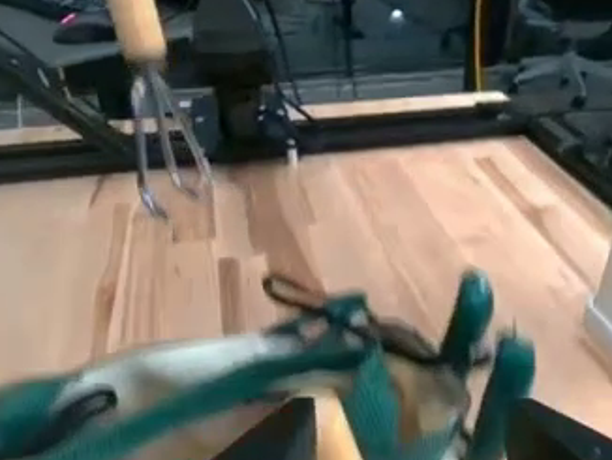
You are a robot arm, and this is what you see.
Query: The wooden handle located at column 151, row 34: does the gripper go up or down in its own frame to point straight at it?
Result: up
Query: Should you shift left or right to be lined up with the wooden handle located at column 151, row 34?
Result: left
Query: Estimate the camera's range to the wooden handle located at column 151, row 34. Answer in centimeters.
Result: 22.5 cm
